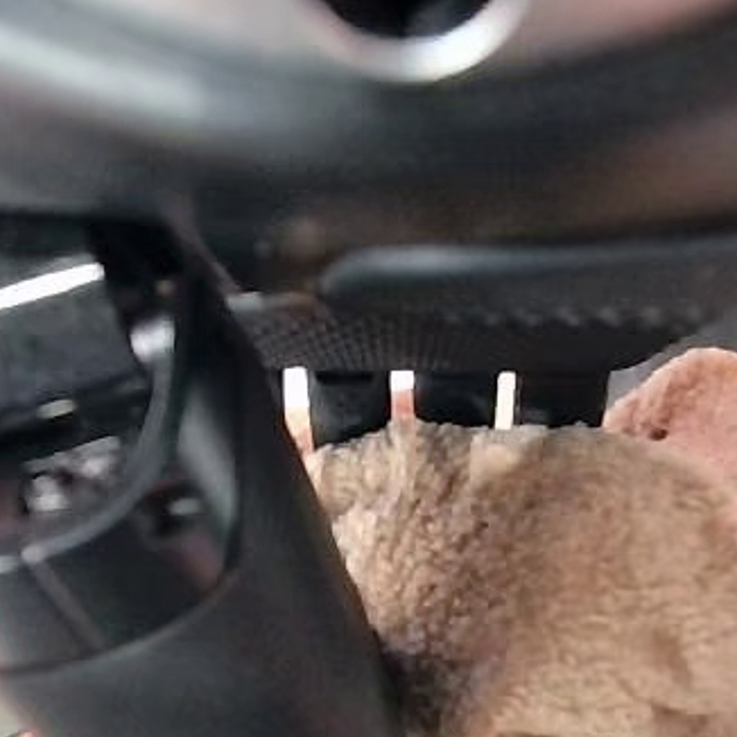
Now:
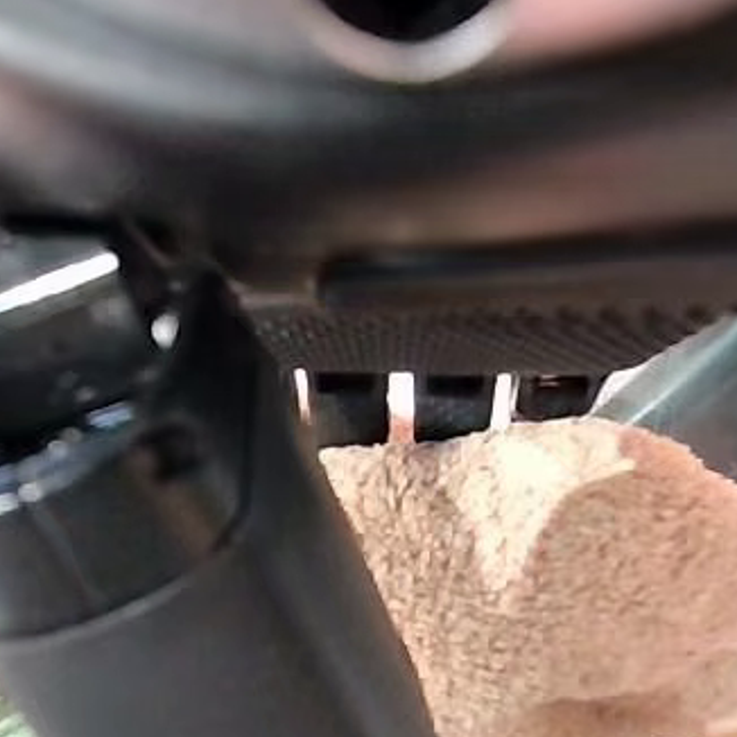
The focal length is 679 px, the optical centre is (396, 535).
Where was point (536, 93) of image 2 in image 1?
on the gripper
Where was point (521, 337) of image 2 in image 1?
on the gripper
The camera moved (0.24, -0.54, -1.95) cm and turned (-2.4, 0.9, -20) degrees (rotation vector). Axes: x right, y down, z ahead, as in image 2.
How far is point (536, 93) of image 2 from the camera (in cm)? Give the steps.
Match in image 1: it moves with the camera, so can't triangulate
Depth by eye ≈ 4.4 cm
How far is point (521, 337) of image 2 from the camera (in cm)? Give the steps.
Match in image 1: it moves with the camera, so can't triangulate
Depth by eye ≈ 7.7 cm
